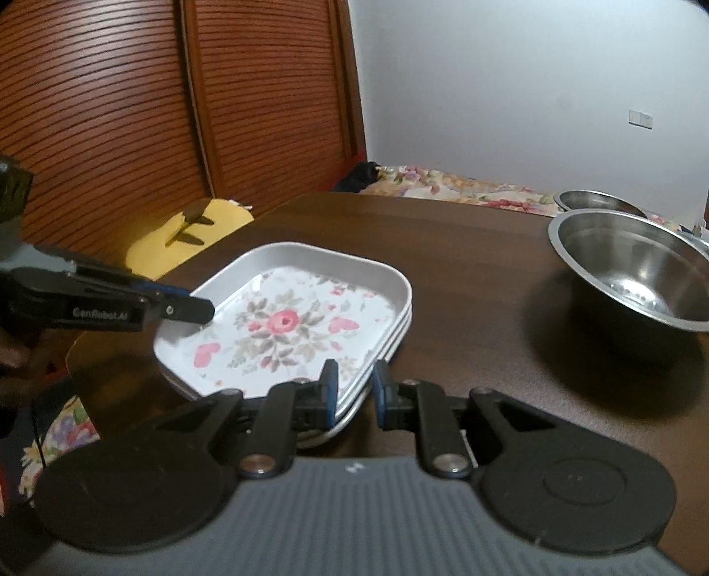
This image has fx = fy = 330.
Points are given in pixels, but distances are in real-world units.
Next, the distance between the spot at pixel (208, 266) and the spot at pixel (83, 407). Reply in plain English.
Straight line: 9.2 inches.

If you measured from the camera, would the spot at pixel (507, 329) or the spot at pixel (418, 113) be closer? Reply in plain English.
The spot at pixel (507, 329), by the look of it.

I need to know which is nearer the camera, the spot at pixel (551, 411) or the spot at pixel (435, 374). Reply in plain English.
It looks like the spot at pixel (551, 411) is nearer.

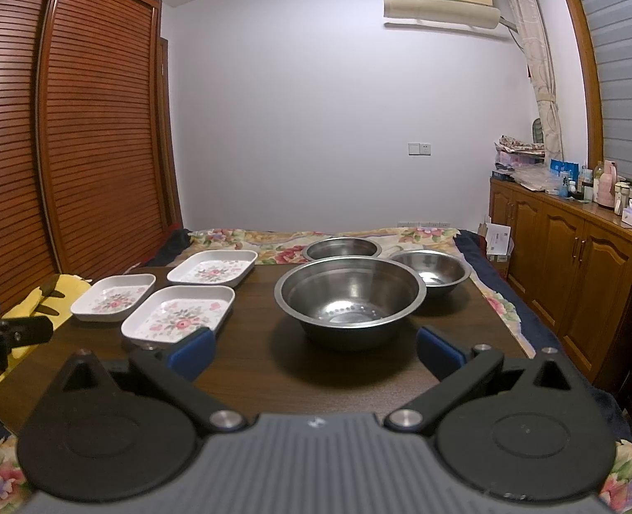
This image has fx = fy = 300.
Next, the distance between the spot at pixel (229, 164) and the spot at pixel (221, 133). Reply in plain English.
Straight line: 10.6 inches.

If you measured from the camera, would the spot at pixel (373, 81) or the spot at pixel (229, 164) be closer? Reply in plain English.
The spot at pixel (373, 81), by the look of it.

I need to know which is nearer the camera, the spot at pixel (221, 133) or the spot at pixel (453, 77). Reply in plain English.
It looks like the spot at pixel (453, 77) is nearer.

